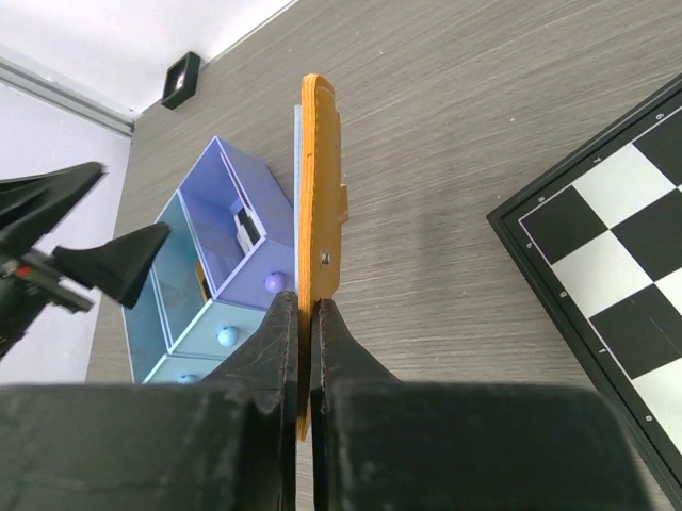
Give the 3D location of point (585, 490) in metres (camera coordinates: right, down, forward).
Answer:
(0.016, 0.015, 0.031)

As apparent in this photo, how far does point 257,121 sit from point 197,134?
0.476 ft

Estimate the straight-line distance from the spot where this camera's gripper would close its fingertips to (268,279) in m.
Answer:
0.250

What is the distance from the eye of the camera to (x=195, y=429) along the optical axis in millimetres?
32

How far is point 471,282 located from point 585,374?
8.9 cm

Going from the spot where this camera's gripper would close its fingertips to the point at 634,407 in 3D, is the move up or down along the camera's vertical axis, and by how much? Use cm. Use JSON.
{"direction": "down", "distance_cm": 5.6}

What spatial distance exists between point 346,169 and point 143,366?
0.951ft

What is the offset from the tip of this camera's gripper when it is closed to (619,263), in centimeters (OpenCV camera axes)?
(15.6, -1.3, 9.8)

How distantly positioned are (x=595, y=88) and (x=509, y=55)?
0.243 feet

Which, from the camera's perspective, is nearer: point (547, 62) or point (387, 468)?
point (387, 468)

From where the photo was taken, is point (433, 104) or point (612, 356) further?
point (433, 104)

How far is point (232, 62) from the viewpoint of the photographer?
0.642m

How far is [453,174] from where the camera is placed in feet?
1.162

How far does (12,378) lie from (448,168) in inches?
28.12

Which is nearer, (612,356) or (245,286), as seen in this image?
(612,356)

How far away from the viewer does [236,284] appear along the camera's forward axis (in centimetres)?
38.4

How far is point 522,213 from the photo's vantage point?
289mm

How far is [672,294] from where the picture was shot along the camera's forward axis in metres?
0.229

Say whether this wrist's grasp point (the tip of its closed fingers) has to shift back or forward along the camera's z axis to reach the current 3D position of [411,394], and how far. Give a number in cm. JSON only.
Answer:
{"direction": "back", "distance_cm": 11.4}

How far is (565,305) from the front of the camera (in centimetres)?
26.0

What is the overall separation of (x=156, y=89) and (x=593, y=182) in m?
0.746

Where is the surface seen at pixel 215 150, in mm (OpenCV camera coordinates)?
(-131, -109, 472)

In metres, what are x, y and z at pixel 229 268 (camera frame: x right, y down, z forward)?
(-0.106, 0.013, 0.432)

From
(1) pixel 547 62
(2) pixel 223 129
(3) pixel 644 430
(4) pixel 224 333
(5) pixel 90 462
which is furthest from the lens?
(2) pixel 223 129

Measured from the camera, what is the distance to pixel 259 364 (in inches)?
3.56

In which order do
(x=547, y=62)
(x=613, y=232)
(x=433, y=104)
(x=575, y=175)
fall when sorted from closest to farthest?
1. (x=613, y=232)
2. (x=575, y=175)
3. (x=547, y=62)
4. (x=433, y=104)

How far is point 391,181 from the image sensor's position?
0.393 meters
